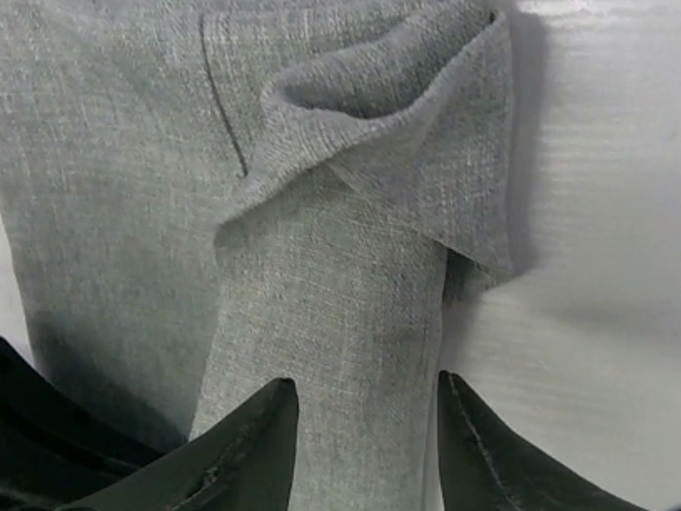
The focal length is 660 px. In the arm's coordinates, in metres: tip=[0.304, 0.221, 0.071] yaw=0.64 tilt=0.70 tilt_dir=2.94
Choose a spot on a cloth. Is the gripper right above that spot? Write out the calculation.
Cloth: at (306, 137)
Going straight down, the gripper lands at: (427, 339)
Offset right in the image ≈ -0.016 m
Offset up in the image ≈ 0.054 m
Image right, in the arm's axes = (cos(yaw), sin(yaw)) = (cos(0.64), sin(0.64)) = (0.802, 0.597)
Image up, in the arm's axes = (-sin(yaw), cos(yaw)) = (-0.597, 0.802)
Move = offset right × image right + offset up × image up = -0.016 × (0.802, 0.597) + 0.054 × (-0.597, 0.802) = (-0.045, 0.034) m
Goal = tip + move = (0.304, 0.221) + (-0.045, 0.034) = (0.259, 0.255) m
Distance to move = √((-0.045)² + 0.034²) = 0.056 m
Lined up (within 0.02 m)? 0.056 ≥ 0.02, so no
